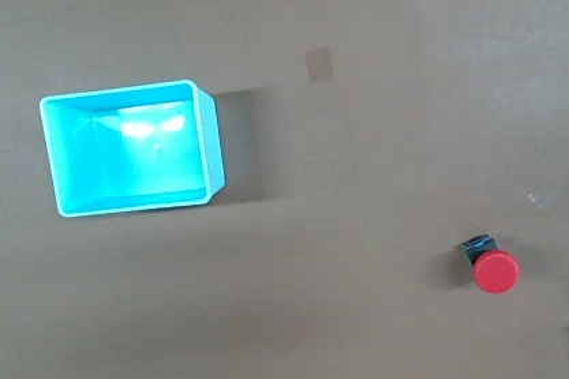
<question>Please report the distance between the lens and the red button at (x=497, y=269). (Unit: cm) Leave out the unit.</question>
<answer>45.5</answer>
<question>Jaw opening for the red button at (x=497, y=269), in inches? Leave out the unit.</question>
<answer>1.5</answer>
